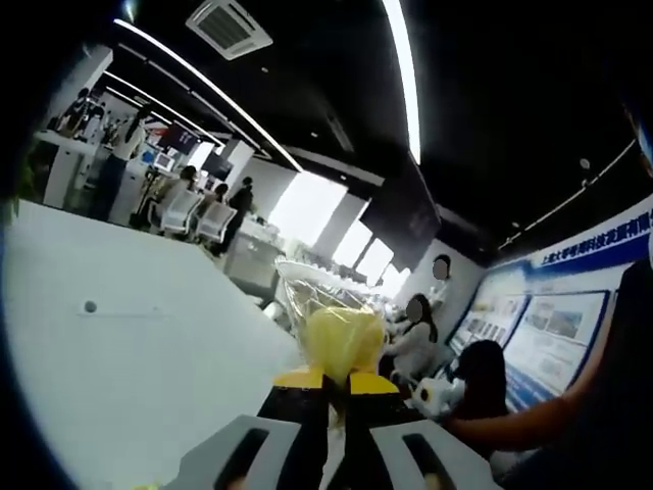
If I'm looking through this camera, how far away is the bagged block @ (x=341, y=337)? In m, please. 0.118 m
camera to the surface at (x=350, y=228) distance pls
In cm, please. 466.8 cm
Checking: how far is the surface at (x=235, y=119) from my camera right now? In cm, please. 390.1 cm
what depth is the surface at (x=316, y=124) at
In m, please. 3.055 m
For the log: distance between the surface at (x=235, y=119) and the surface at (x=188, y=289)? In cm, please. 521.6 cm
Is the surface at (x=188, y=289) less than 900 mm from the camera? yes
